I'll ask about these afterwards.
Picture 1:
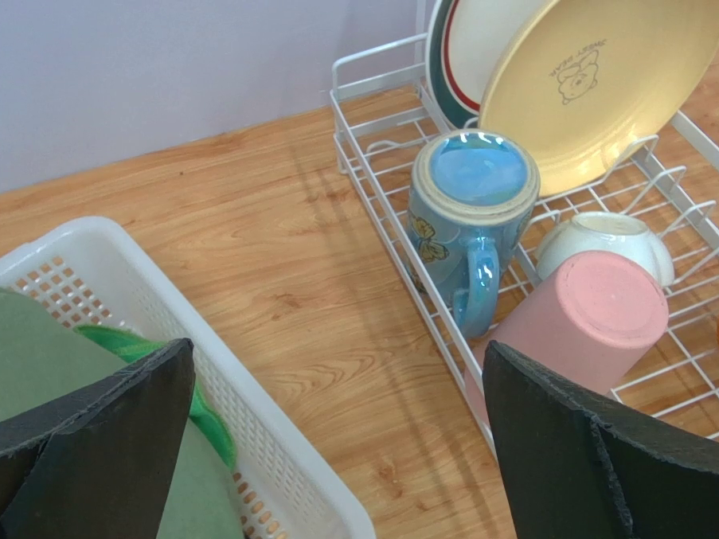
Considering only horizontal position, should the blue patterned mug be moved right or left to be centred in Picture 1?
left
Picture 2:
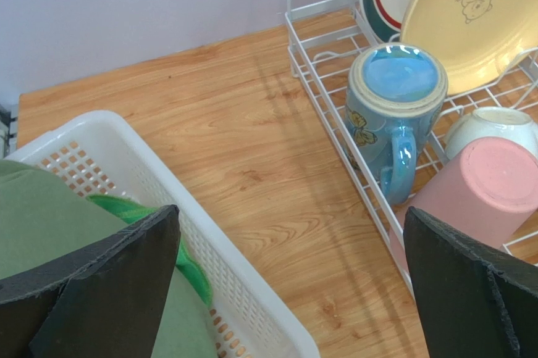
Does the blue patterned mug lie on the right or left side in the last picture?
right
